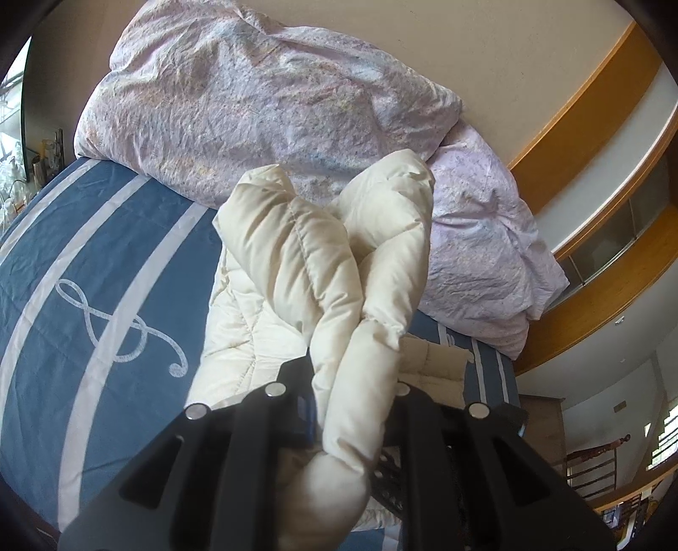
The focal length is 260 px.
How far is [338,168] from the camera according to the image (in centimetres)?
36.6

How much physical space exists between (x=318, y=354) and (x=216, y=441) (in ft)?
0.152

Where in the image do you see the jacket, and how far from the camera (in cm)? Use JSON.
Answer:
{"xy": [339, 296], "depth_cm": 9.6}

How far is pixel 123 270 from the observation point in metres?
0.252

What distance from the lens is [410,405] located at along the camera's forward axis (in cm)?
7.1

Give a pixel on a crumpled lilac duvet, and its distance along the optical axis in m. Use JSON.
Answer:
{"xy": [254, 98], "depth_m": 0.294}

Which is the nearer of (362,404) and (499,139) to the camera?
(362,404)

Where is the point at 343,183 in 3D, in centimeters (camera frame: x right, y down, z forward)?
(1.1, -14.6, 39.4)

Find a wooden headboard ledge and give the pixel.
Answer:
(593,126)

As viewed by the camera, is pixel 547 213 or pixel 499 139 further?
pixel 547 213

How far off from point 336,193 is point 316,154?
75 mm

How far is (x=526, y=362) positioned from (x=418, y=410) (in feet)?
5.671

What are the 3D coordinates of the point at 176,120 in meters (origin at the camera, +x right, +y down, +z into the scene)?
(-0.244, -0.238, 0.287)

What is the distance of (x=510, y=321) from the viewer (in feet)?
1.662

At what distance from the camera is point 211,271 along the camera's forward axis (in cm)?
32.7

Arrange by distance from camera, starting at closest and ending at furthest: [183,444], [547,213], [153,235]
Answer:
[183,444] → [153,235] → [547,213]

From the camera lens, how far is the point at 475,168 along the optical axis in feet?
1.215

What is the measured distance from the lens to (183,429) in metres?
0.055

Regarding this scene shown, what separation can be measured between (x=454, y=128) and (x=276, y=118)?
0.998 ft

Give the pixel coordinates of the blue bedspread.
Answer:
[85, 254]

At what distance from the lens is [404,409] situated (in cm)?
7.1
